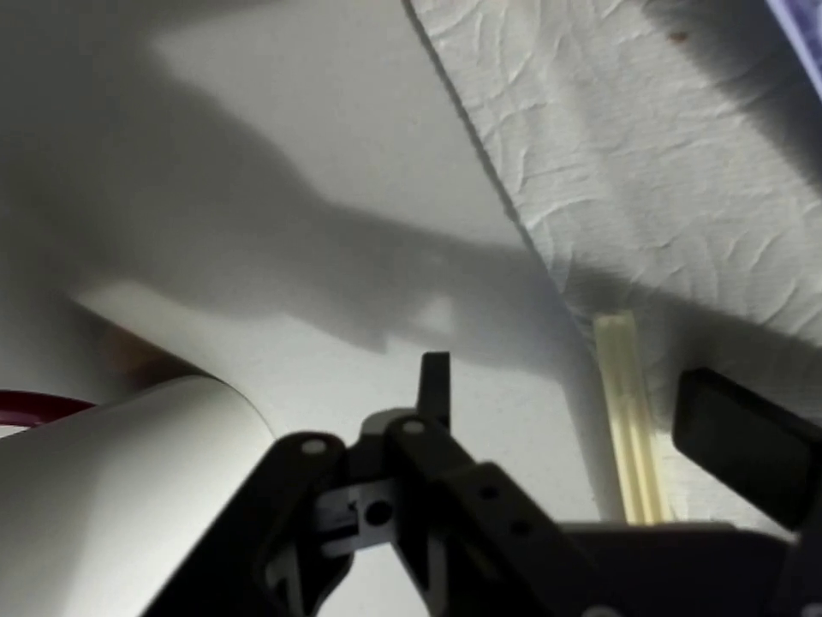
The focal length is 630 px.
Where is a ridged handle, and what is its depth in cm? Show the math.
Location: (633, 420)
Endpoints: (609, 423), (651, 415)
Size in pixels = √((651 − 609)² + (423 − 415)²) = 43 px
Actual size ≈ 1.1 cm
Depth = focal length × actual size / size in pixels = 630 × 1.1 / 43 = 16.1 cm
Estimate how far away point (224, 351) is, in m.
0.238
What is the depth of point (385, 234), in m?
0.191
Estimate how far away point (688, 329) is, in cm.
15.7
